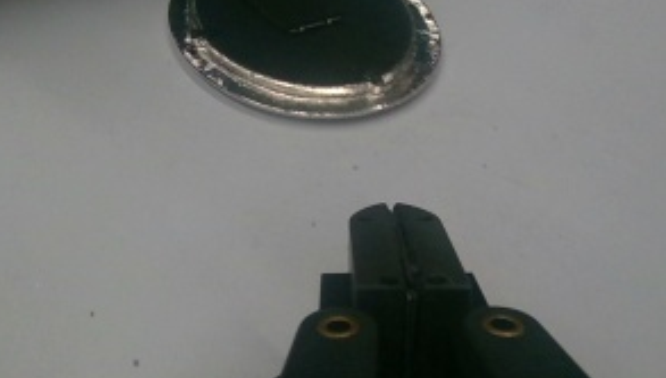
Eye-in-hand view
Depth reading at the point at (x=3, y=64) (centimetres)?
24.9
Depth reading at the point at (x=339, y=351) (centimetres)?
6.2
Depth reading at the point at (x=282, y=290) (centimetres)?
15.7
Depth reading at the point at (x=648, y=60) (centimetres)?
23.5
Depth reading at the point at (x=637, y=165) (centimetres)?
18.9
